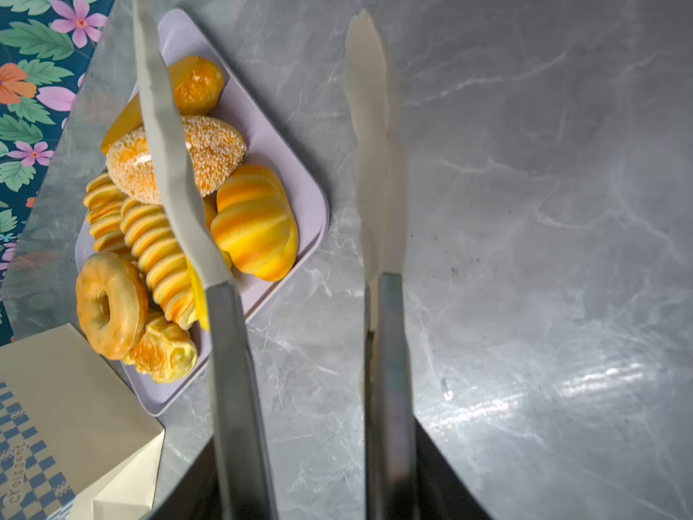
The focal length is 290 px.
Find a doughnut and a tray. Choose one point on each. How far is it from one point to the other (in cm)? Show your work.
Doughnut: pixel (112, 302), depth: about 28.6 cm
Tray: pixel (184, 42), depth: about 29.1 cm
Gap across the image: about 25.2 cm
Depth gap = 29.1 - 28.6 = 0.5 cm
Distance = sqrt(gap across the image^2 + depth gap^2) = sqrt(25.2^2 + 0.5^2) = 25.2 cm
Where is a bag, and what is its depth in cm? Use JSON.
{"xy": [23, 430], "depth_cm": 34.1}
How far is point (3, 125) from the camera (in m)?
0.44
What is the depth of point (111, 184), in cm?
34.1
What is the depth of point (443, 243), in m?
0.19
